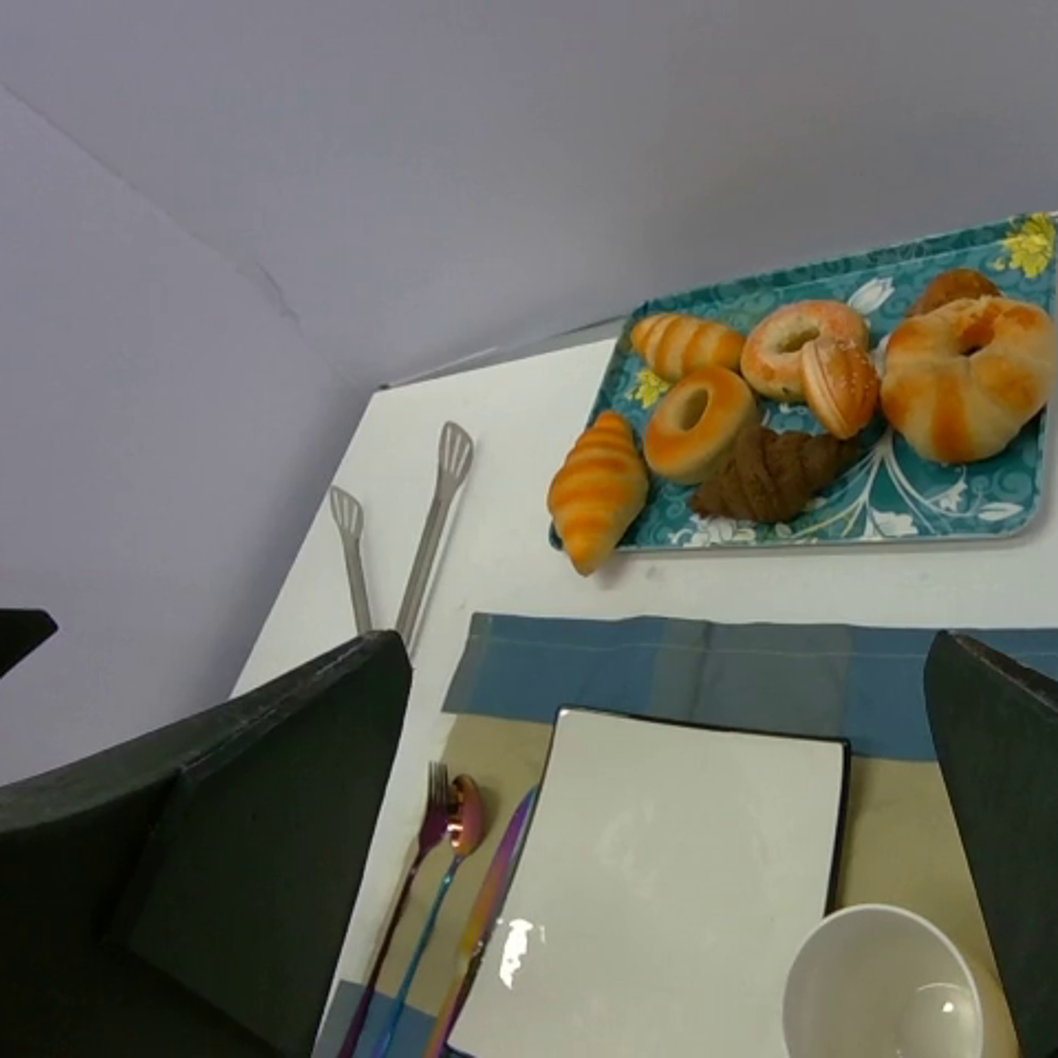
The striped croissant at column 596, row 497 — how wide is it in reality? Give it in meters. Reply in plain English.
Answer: Close to 0.067 m.
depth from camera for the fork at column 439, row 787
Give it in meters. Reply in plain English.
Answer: Roughly 0.635 m from the viewpoint.
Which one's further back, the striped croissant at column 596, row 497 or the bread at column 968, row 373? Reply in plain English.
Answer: The more distant is the striped croissant.
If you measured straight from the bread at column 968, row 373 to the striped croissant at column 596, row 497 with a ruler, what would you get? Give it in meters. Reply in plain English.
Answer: Approximately 0.274 m.
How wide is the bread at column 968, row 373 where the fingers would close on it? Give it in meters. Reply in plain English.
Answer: About 0.100 m across.
